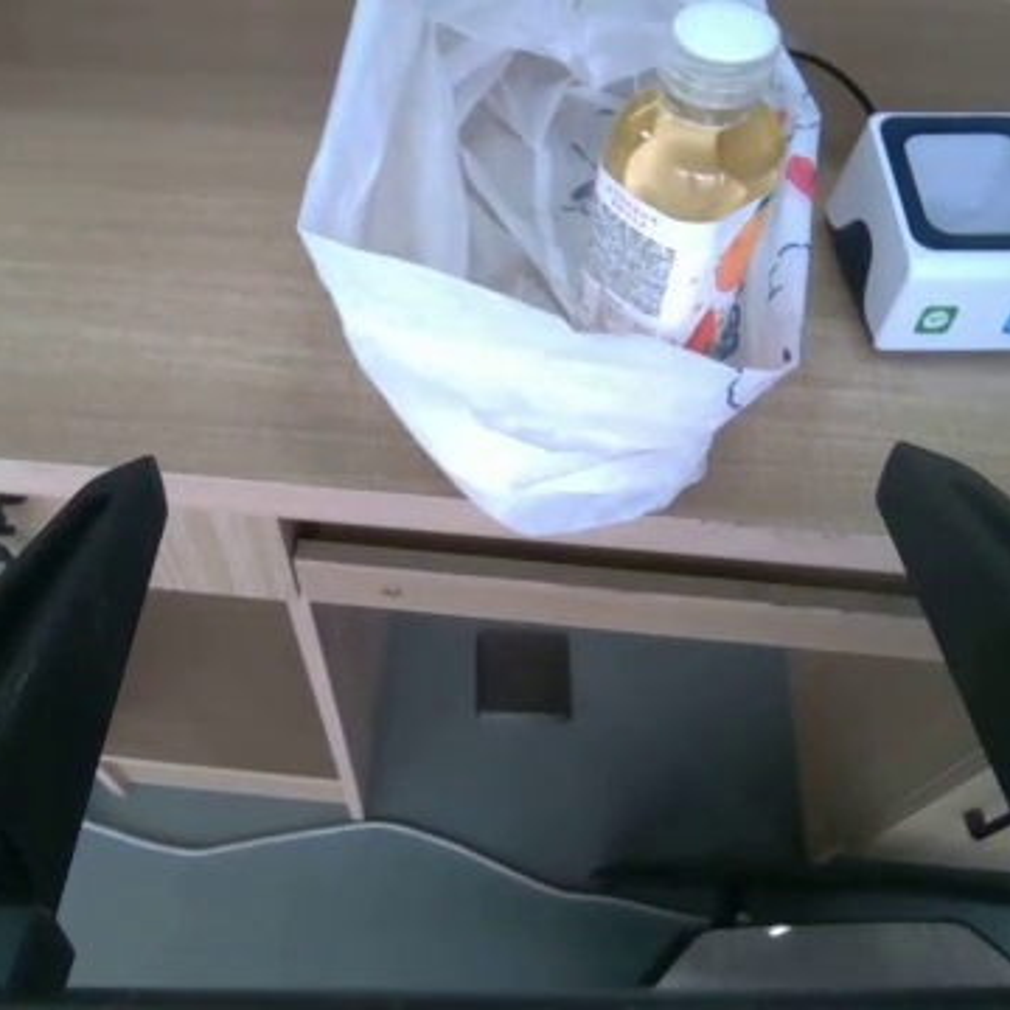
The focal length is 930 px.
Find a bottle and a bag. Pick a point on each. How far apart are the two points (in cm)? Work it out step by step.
Bottle: at (697, 141), depth: about 33.1 cm
Bag: at (565, 419), depth: about 37.9 cm
Gap across the image: about 10.3 cm
Depth gap = 37.9 - 33.1 = 4.8 cm
Straight-line distance = sqrt(gap across the image^2 + depth gap^2) = sqrt(10.3^2 + 4.8^2) = 11.4 cm
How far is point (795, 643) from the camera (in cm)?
55.3
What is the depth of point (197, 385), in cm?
45.6
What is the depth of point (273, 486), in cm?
42.5
